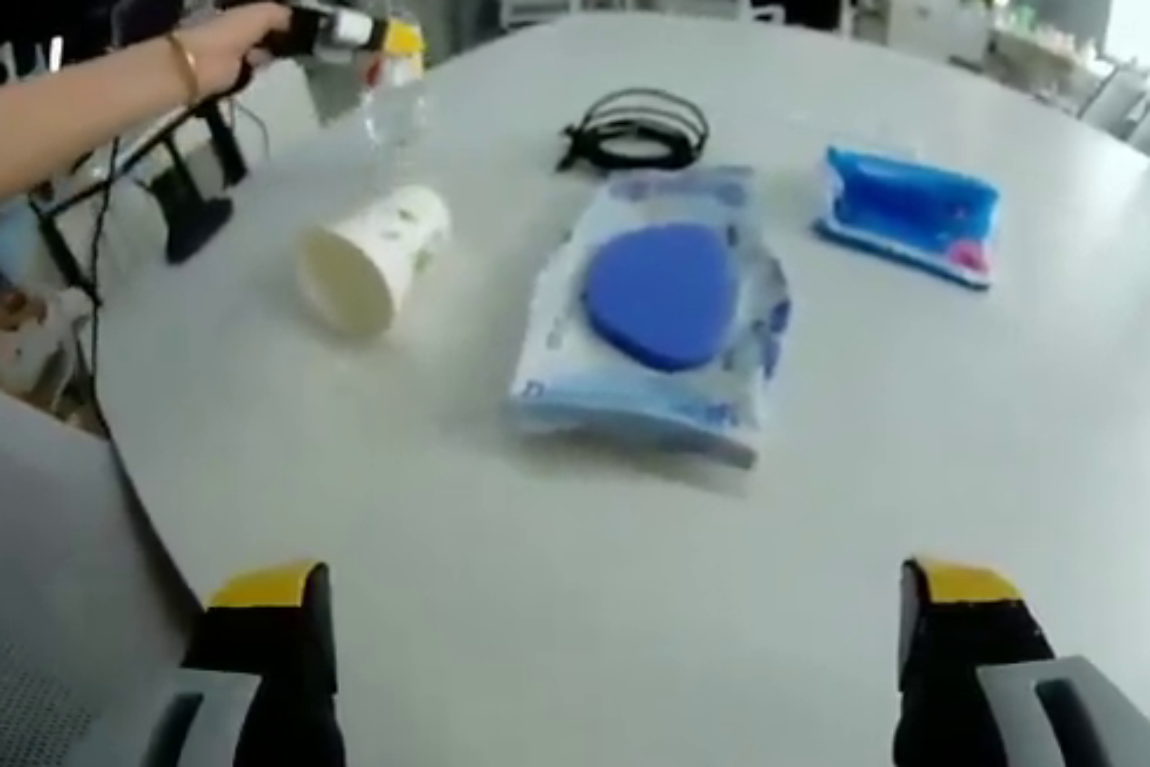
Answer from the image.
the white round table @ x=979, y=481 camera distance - 17.3 centimetres
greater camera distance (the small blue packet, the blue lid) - the small blue packet
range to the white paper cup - 22.4 centimetres
